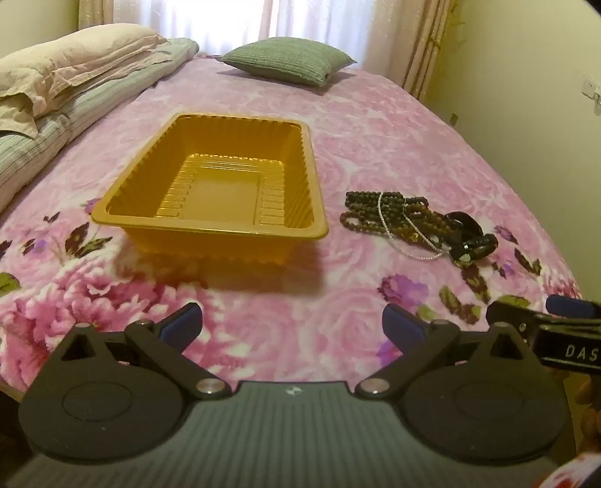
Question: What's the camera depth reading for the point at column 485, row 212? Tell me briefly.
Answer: 43 cm from the camera.

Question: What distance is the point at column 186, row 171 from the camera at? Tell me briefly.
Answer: About 39 cm from the camera.

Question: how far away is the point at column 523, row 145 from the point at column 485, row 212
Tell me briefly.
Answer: Straight line: 147 cm.

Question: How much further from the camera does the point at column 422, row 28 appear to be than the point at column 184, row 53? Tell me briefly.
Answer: 52 cm behind.

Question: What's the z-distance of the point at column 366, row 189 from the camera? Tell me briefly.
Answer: Close to 43 cm.

